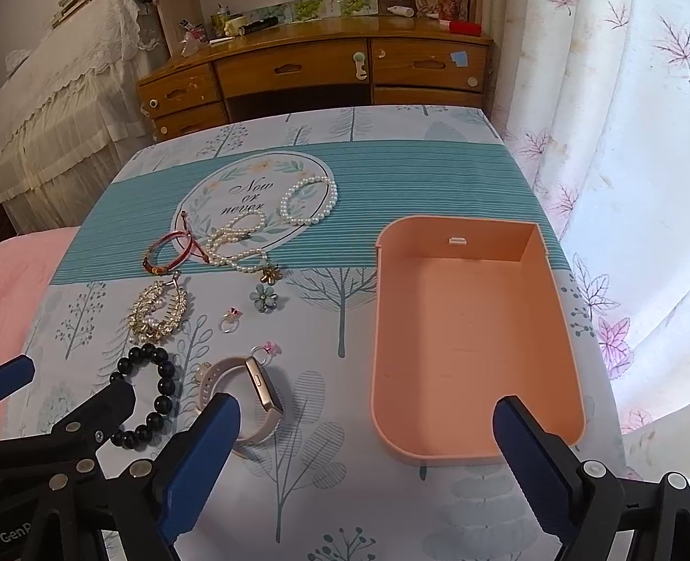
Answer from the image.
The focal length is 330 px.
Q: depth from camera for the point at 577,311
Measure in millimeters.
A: 237 millimeters
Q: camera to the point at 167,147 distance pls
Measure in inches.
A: 21.0 inches
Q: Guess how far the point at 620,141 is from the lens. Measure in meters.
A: 0.253 meters
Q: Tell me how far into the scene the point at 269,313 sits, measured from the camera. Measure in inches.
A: 10.7 inches
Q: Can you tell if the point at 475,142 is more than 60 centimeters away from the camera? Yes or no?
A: no
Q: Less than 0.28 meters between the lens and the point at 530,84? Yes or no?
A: no
